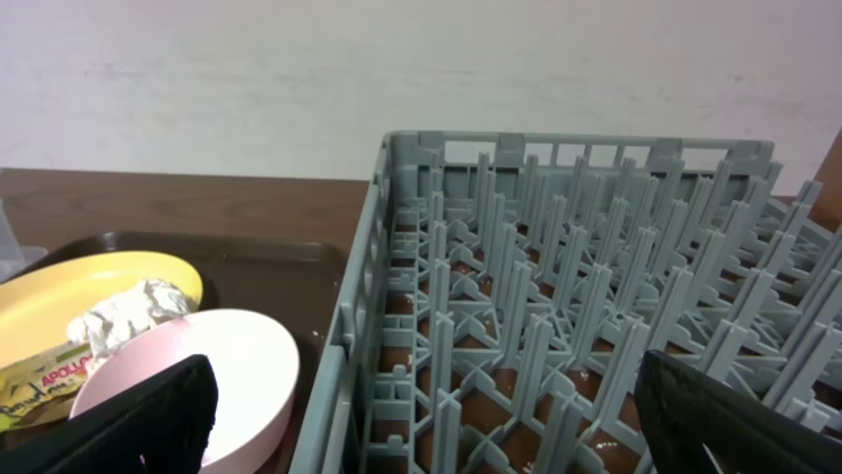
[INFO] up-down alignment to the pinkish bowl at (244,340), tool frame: down: 114 millimetres
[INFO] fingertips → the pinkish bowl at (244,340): 231 millimetres
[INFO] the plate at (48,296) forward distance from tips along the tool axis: 234 millimetres
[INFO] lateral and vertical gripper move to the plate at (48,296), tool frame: left: 319 millimetres, down: 128 millimetres
